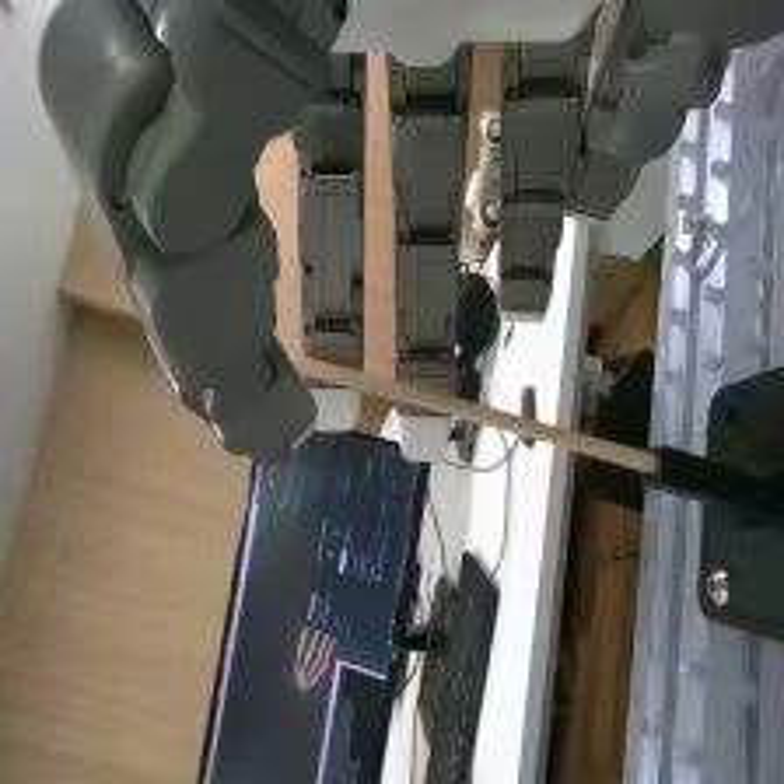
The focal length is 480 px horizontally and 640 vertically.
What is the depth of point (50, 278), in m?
2.368
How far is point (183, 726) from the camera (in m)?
2.306
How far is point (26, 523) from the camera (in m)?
2.382
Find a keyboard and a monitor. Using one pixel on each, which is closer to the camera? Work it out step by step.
Keyboard: pixel (470, 624), depth ≈ 67.9 cm
Monitor: pixel (320, 607), depth ≈ 85.6 cm
Depths: 67.9 < 85.6
Answer: keyboard
